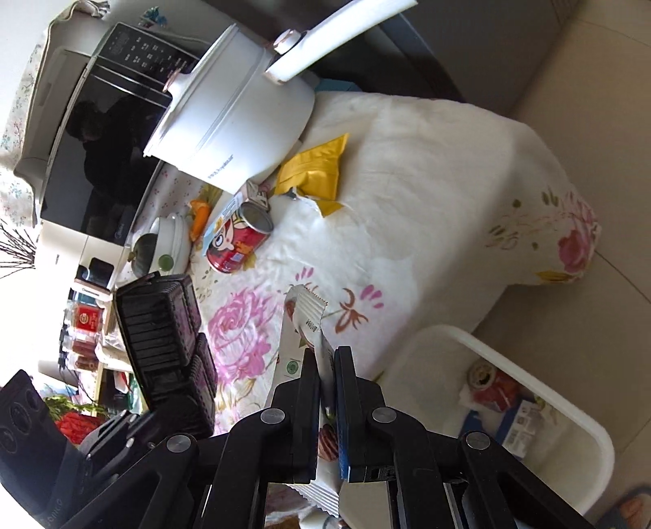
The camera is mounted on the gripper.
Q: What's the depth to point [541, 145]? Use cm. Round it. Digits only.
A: 18
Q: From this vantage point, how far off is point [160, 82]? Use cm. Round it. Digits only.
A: 40
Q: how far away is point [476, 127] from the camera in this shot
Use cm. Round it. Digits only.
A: 19
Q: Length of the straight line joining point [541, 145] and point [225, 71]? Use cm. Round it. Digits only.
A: 34
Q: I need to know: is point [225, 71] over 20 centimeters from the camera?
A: Yes
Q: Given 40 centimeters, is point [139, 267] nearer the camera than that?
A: No
